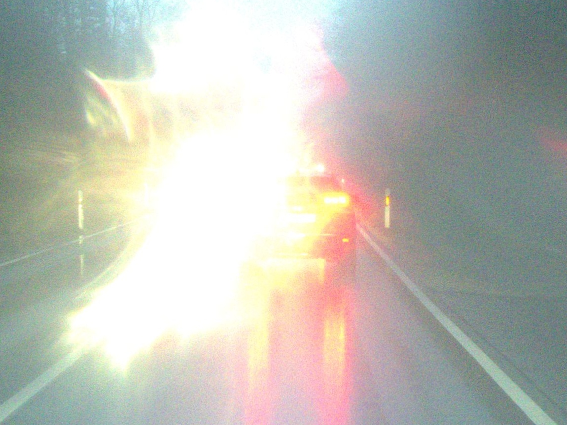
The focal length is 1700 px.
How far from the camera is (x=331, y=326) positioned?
24.0 meters

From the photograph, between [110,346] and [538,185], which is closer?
[110,346]

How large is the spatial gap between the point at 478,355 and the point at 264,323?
31.3 ft

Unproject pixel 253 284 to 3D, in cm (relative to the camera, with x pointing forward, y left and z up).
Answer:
(2403, 42, -100)

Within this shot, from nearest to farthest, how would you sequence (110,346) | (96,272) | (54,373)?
(54,373) < (110,346) < (96,272)

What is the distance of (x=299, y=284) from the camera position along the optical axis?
24026 millimetres

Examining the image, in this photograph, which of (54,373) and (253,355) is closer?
(54,373)

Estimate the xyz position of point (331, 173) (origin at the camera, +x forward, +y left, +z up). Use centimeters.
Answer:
(2399, -68, 55)

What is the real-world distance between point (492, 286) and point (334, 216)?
95.4 inches

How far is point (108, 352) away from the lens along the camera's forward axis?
14678mm

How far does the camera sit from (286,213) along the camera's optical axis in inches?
944

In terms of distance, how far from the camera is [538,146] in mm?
62239

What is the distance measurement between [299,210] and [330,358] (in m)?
2.12

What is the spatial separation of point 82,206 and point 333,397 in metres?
22.8

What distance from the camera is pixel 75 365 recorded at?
13.6 metres

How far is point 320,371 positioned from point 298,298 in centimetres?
108

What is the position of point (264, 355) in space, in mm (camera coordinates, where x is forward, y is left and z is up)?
(23886, 263, -1986)

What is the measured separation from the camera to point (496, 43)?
6145cm

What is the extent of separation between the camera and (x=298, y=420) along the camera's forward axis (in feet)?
77.7

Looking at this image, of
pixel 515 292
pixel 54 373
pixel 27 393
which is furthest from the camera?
pixel 515 292

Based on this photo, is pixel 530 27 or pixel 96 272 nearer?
pixel 96 272

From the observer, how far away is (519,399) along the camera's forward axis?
478 inches

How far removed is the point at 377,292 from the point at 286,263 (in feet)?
4.41
